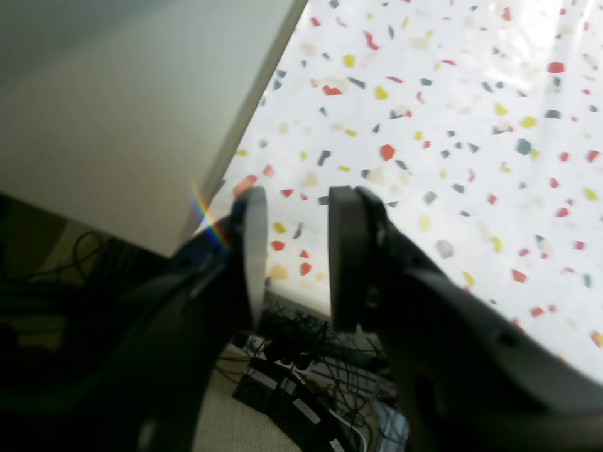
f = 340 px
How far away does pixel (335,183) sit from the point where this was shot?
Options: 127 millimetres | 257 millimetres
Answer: 257 millimetres
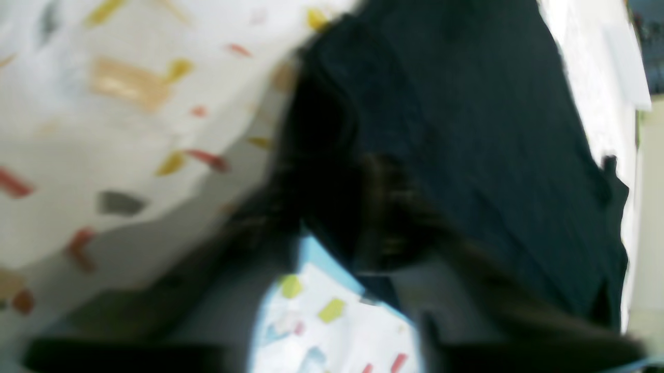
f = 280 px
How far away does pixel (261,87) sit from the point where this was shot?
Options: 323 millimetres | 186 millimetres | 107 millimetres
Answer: 107 millimetres
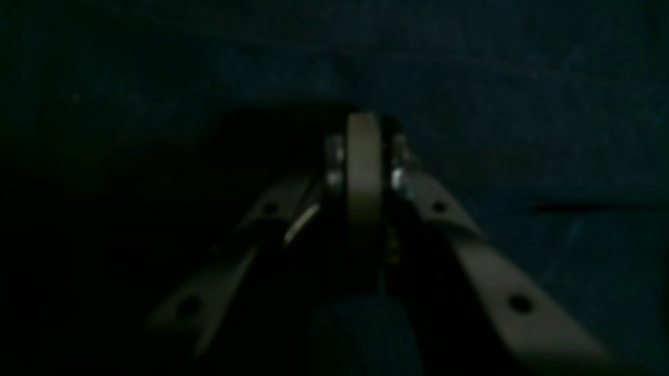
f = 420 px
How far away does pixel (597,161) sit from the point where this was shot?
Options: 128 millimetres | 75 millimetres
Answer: 128 millimetres
